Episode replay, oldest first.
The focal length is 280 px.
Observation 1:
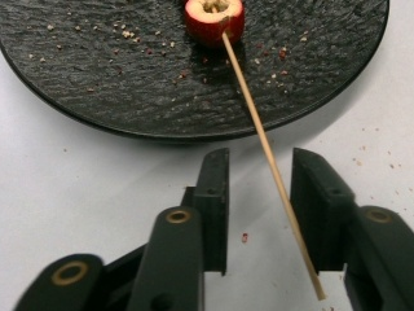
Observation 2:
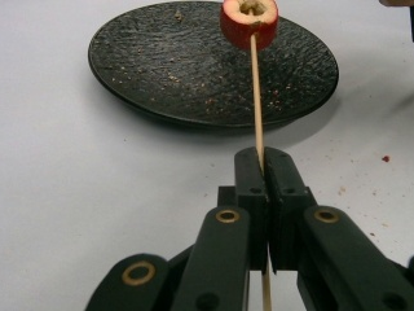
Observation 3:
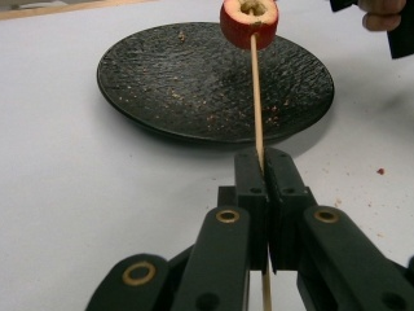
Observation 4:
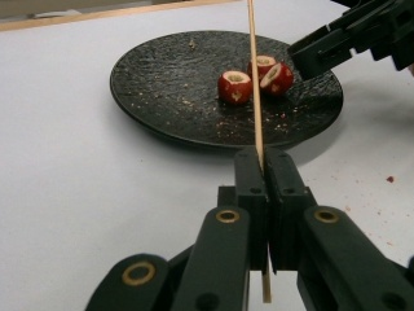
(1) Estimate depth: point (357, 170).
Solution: Point (357, 170) sits about 20.4 cm away.
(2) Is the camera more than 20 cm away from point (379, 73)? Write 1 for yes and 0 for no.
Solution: 1
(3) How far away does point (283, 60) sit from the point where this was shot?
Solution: Maybe 29.8 cm.
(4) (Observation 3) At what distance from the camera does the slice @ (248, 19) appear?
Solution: Around 17.0 cm.
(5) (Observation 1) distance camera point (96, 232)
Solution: 12.4 cm or so.
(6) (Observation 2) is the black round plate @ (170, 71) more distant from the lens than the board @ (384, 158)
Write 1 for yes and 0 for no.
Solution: 1
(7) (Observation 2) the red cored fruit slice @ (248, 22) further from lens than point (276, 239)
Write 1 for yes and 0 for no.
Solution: 1
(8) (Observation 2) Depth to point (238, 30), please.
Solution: That's 16.3 cm.
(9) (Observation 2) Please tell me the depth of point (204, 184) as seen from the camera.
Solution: The camera is 17.0 cm from point (204, 184).
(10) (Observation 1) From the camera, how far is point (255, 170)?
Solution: Roughly 13.1 cm.
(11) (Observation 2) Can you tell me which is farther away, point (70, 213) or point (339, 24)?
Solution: I'd go with point (339, 24).
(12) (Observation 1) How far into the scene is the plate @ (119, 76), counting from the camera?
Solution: That's 13.8 cm.
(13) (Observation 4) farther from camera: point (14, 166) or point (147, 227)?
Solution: Farther: point (14, 166)
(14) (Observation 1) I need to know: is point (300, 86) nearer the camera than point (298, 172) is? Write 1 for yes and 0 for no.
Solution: 0
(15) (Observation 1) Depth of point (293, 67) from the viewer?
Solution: Somewhere near 13.3 cm.
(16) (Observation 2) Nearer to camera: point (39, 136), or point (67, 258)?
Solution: Point (67, 258) is nearer the lens.
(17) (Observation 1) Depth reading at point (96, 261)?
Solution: About 5.9 cm.
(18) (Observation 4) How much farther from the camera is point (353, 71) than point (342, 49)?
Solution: It's 11.5 cm farther away.
